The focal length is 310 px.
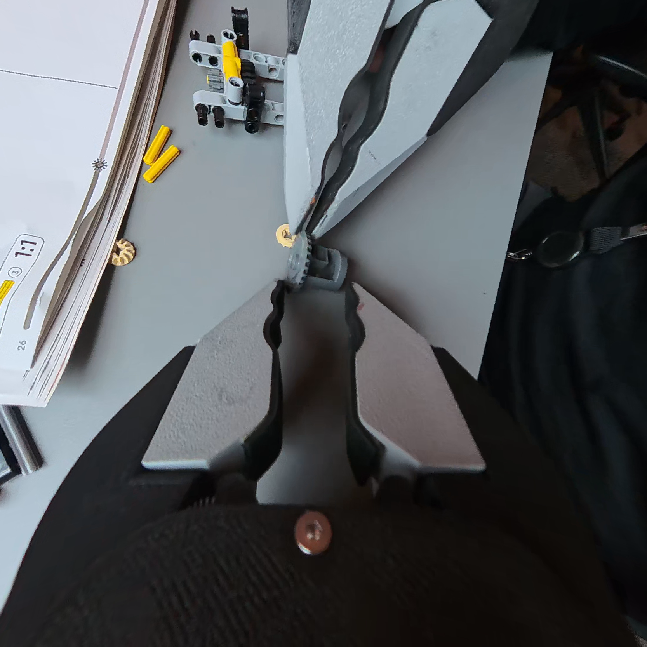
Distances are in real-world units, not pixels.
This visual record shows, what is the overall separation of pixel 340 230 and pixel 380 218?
2.6 centimetres

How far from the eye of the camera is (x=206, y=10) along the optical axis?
182 mm

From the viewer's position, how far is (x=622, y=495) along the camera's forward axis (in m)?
0.20

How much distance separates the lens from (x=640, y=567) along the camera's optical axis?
0.691 ft

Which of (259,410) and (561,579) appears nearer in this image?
(561,579)

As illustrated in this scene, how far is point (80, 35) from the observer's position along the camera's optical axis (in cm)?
14.9

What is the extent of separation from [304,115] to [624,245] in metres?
0.22

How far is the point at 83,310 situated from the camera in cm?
12.5

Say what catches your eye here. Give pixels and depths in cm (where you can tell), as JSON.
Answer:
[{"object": "small tan gear", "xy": [285, 233]}, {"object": "grey-and-yellow beam assembly", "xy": [236, 82], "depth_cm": 14.8}, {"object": "open white instruction booklet", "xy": [24, 143], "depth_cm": 13.6}]

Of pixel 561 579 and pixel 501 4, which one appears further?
pixel 501 4

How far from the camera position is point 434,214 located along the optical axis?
0.605 feet

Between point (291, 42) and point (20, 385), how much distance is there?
152 mm

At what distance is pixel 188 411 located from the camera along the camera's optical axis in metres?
0.07

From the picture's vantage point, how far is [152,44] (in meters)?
0.16

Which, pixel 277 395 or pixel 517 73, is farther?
pixel 517 73

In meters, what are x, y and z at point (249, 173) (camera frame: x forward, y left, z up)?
(0.164, 0.040, 0.081)

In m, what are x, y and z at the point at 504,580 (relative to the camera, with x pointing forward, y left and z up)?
(0.047, -0.026, -0.037)

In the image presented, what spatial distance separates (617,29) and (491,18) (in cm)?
25.6
